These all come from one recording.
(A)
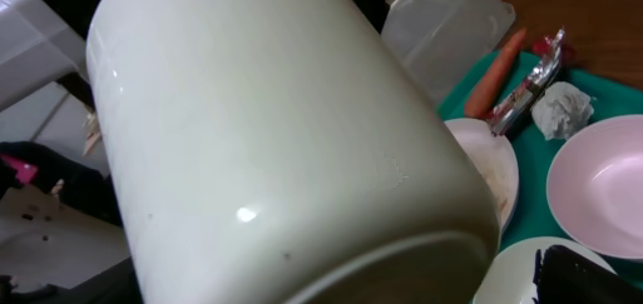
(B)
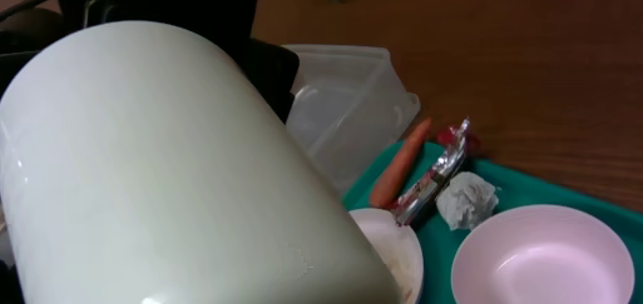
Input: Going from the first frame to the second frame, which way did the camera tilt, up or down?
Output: Up.
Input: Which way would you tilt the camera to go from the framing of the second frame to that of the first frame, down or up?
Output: Down.
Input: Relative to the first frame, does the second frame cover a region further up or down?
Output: Up.
